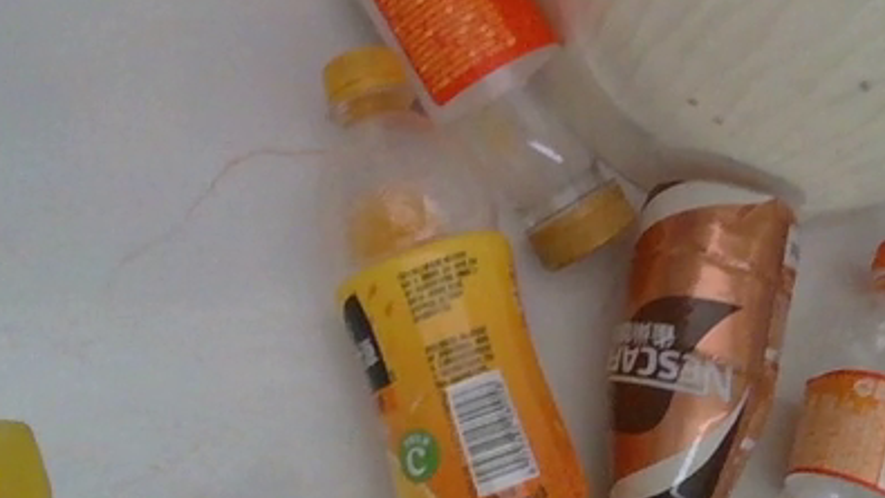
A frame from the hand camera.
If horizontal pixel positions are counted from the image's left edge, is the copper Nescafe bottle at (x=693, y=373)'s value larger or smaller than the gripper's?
larger
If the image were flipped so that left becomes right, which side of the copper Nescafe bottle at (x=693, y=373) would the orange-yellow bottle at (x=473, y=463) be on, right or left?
right
